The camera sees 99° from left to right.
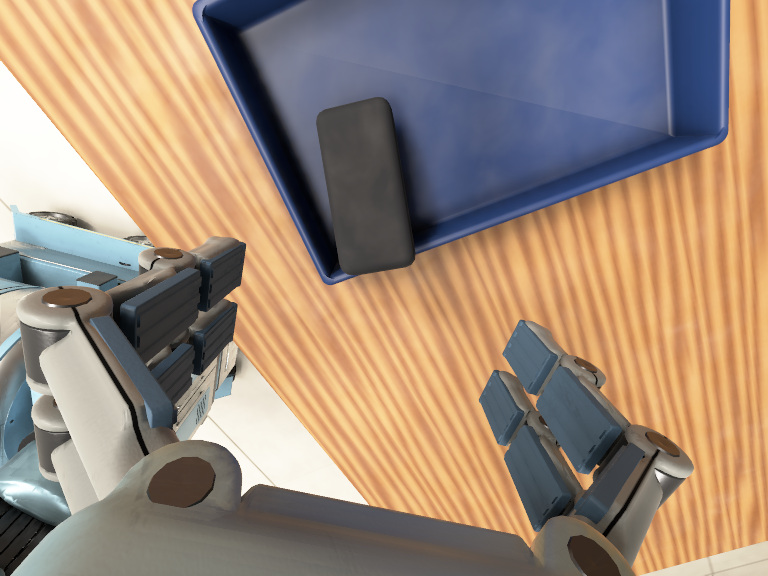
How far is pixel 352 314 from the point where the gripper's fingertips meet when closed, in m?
0.216

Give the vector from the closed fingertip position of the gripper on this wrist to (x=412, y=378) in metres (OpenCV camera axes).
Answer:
(0.039, 0.091, 0.247)

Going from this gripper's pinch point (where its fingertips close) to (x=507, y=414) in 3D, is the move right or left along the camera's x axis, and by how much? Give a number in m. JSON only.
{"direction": "right", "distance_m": 0.055}

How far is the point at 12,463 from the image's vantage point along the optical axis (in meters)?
0.565

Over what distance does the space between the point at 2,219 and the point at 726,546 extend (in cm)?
204.8

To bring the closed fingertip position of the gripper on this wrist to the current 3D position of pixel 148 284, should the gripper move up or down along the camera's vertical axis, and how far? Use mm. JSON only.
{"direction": "up", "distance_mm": 19}

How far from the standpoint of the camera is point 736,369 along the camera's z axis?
1.275 feet

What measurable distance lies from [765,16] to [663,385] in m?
0.363

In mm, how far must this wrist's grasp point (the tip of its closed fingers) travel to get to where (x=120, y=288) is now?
92

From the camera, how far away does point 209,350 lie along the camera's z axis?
12.4 centimetres

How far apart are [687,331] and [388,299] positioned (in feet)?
1.115

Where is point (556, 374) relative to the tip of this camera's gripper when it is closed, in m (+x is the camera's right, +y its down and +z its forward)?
(0.064, 0.012, -0.034)

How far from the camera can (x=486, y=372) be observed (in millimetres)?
391

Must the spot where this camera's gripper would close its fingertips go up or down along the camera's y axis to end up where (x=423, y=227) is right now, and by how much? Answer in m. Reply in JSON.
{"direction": "up", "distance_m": 0.077}

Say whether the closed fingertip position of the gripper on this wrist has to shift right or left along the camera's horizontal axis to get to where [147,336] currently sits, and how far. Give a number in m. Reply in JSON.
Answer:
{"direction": "left", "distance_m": 0.055}

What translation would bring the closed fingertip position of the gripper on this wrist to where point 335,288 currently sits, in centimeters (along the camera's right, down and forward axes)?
(-4.8, -1.8, 20.2)

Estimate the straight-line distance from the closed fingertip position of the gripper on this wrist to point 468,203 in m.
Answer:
0.208

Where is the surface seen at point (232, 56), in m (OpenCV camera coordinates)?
(-0.114, -0.174, 0.246)

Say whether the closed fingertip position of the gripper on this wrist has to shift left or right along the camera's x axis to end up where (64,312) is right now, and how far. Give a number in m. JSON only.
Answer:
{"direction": "left", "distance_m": 0.060}

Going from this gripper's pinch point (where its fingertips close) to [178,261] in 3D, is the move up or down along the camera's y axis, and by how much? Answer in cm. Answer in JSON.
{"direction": "up", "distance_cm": 2.6}
